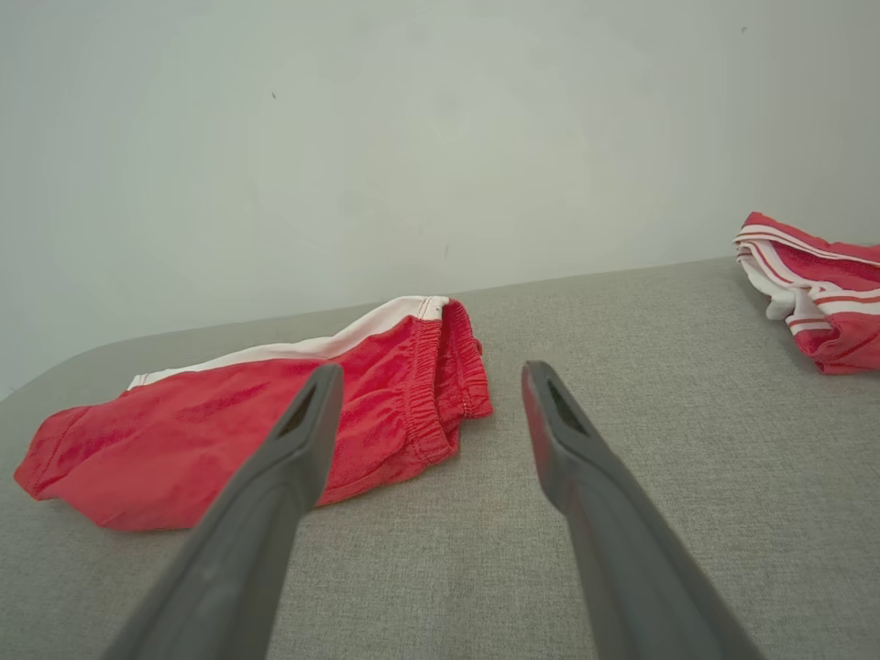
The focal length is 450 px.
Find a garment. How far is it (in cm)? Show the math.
Position in the image: (137, 456)
Edge pixels: (37, 498), (482, 365)
Span in pixels = sqrt((482 - 37)**2 + (498 - 365)**2) = 464 px
Physical span ~ 31.3 cm
Depth = focal length * physical span / span in pixels = 450 * 31.3 / 464 = 30.4 cm
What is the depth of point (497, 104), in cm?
55.5
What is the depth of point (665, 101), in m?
0.527
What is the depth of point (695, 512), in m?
0.212
